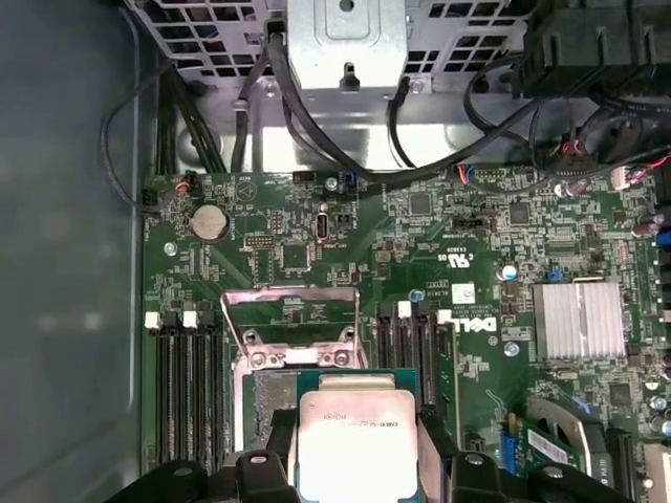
Tell me the distance from the viewpoint to the spot at pixel [392, 402]. In inches, please.

5.9

please estimate depth for the spot at pixel [247, 65]
In inches, please.

9.6

Guess how far the spot at pixel [488, 270] is from the lens. In inches, please.

9.5

Find the real distance, not the image one, between the spot at pixel [392, 402] and the spot at pixel [120, 243]. In inches, please.

6.5

Which is more close to camera, the spot at pixel [592, 70] or the spot at pixel [120, 243]?

spot at pixel [592, 70]

